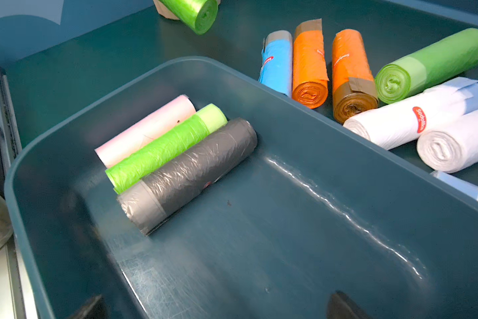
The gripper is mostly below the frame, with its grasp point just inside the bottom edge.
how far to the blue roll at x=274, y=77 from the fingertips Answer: 29.4 centimetres.
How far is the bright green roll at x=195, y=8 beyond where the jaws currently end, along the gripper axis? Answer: 27.4 centimetres.
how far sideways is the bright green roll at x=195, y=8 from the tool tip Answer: Left 2.2 centimetres.
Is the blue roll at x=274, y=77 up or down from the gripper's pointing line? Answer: Up.
